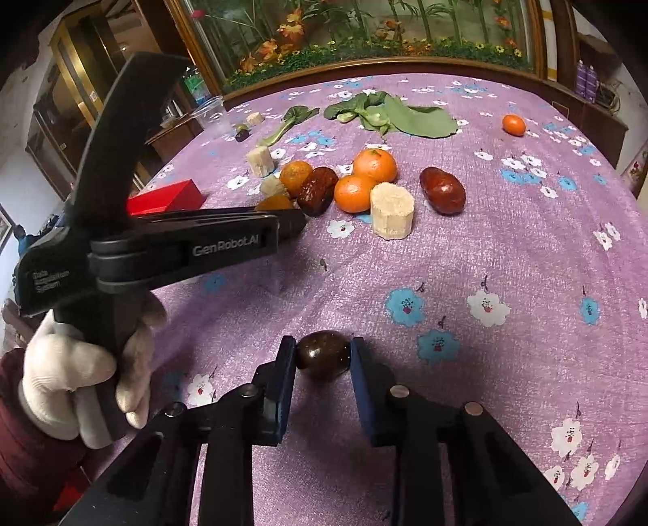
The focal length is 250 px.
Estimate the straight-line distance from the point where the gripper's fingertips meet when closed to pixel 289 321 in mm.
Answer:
29

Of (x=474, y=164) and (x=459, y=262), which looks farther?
(x=474, y=164)

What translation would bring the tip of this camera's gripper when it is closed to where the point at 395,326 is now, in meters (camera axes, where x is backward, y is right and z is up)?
(0.000, 0.040, 0.011)

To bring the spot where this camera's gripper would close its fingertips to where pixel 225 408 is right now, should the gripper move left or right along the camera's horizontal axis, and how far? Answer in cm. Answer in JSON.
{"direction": "left", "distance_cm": 3.1}

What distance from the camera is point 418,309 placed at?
13.1 centimetres

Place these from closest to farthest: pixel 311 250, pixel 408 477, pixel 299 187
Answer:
pixel 408 477 → pixel 311 250 → pixel 299 187

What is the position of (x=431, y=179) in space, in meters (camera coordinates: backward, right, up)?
(-0.157, 0.081, 0.072)

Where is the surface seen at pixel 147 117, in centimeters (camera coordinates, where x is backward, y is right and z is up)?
(-6.1, -6.4, 6.0)

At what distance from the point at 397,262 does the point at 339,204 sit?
0.06m

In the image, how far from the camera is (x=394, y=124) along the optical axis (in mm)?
253

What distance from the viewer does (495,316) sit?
11.5cm

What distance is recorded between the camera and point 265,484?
9.5cm

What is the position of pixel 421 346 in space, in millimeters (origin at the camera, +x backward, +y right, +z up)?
(-119, 53, -35)

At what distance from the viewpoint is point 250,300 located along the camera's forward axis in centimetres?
16.6

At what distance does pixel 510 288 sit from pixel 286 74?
55.26 inches

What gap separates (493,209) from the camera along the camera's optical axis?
15.6 centimetres

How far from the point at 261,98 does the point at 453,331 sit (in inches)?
28.65

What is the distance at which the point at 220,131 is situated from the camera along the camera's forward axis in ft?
1.43

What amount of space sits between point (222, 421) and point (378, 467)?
79 mm

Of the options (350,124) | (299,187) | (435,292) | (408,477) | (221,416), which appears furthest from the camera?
(350,124)

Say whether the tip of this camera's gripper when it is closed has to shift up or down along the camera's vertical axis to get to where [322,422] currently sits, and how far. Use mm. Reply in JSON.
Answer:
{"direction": "down", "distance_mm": 35}

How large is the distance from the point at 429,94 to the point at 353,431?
0.51m

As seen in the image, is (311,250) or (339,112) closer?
(311,250)

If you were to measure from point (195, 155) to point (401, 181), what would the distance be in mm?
432

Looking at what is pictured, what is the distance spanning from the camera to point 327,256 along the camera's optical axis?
16.9cm

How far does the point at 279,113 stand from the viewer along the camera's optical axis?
0.42m
